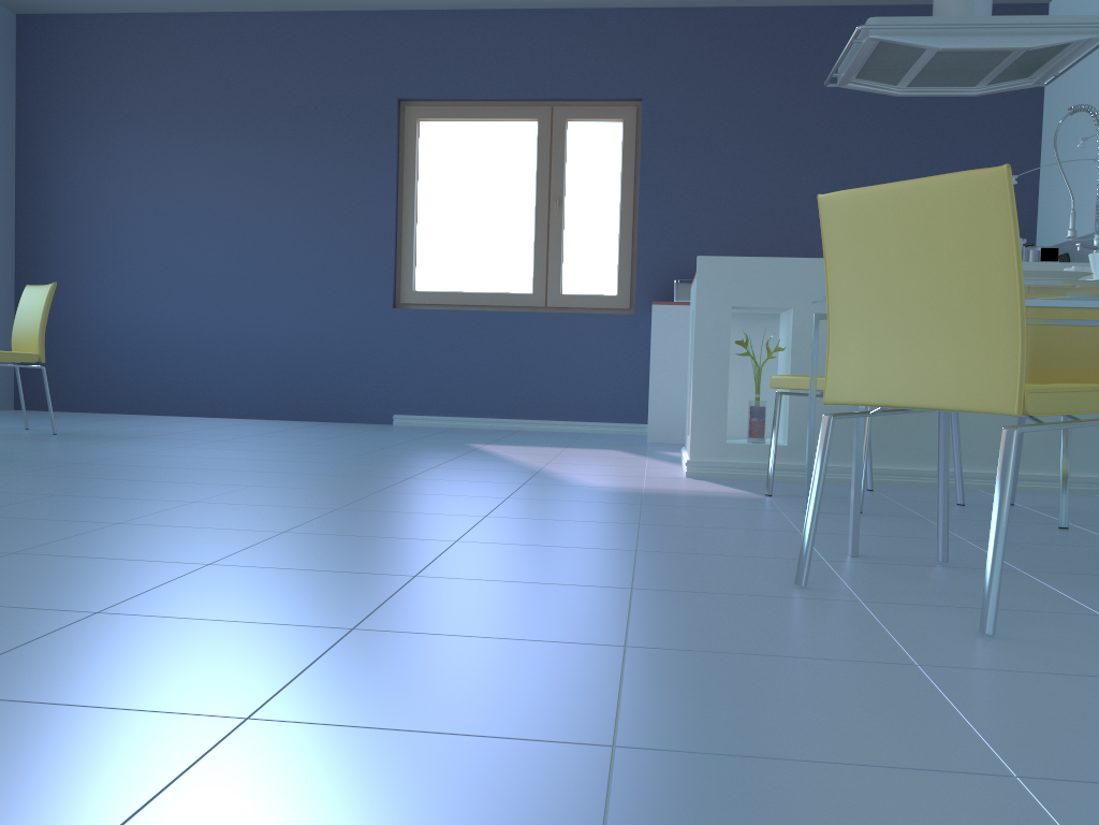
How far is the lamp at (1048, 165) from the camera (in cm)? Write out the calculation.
Endpoints: (1013, 183), (1094, 158)
Real size ≈ 41.7 cm
Apparent size = √((1094 - 1013)² + (183 - 158)²) = 85 px
Focal length ≈ 950 px
Distance = focal length × real size / apparent size = 950 × 41.7 / 85 = 466.1 cm
